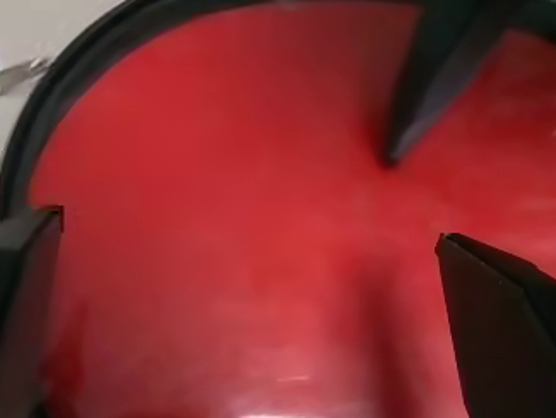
[request] Is the spot at pixel (303, 220) out past 9 cm from the camera? (Y/N)
[reply] Y
[request] How far is the spot at pixel (151, 77) from the spot at pixel (303, 220), in cm?
[reply] approx. 5.7 cm
[request] Is the spot at pixel (151, 77) less than 10 cm out from the lens? (Y/N)
[reply] N
[request] What depth does the camera see the spot at pixel (322, 245) at, in cm?
[reply] approx. 17.1 cm
[request] Estimate depth: the spot at pixel (86, 23). Report lengths in cm.
[reply] approx. 20.6 cm
